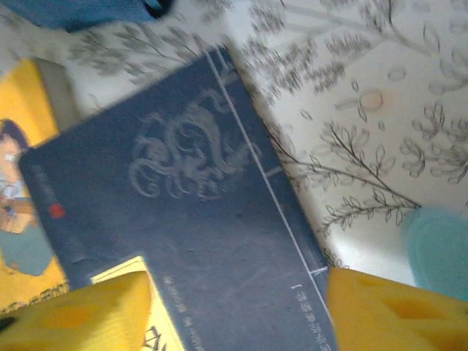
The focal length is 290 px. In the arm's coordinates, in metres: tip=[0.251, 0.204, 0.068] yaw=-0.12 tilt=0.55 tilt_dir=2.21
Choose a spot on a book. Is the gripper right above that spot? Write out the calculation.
Book: pixel (170, 186)
Going straight down, the gripper lands at: (277, 244)
Gap right in the image ≈ -0.053 m
Gap up in the image ≈ 0.028 m
Image right, in the arm's axes = (cos(yaw), sin(yaw)) = (cos(-0.12), sin(-0.12)) = (0.993, -0.120)
Image up, in the arm's axes = (-sin(yaw), cos(yaw)) = (0.120, 0.993)
Move = gap right × image right + gap up × image up = -0.053 × (0.993, -0.120) + 0.028 × (0.120, 0.993) = (-0.049, 0.034) m
New position = tip + move = (0.251, 0.204) + (-0.049, 0.034) = (0.202, 0.238) m
Distance to move = √((-0.049)² + 0.034²) = 0.060 m
Lined up (within 0.02 m)? 0.060 ≥ 0.02, so no
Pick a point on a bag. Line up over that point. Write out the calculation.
Bag: pixel (72, 14)
Going straight down, the gripper lands at: (277, 244)
Gap right in the image ≈ -0.109 m
Gap up in the image ≈ 0.122 m
Image right, in the arm's axes = (cos(yaw), sin(yaw)) = (cos(-0.12), sin(-0.12)) = (0.993, -0.120)
Image up, in the arm's axes = (-sin(yaw), cos(yaw)) = (0.120, 0.993)
Move = gap right × image right + gap up × image up = -0.109 × (0.993, -0.120) + 0.122 × (0.120, 0.993) = (-0.094, 0.134) m
New position = tip + move = (0.251, 0.204) + (-0.094, 0.134) = (0.157, 0.338) m
Distance to move = √((-0.094)² + 0.134²) = 0.164 m
Lined up already (within 0.02 m)? 0.164 ≥ 0.02, so no
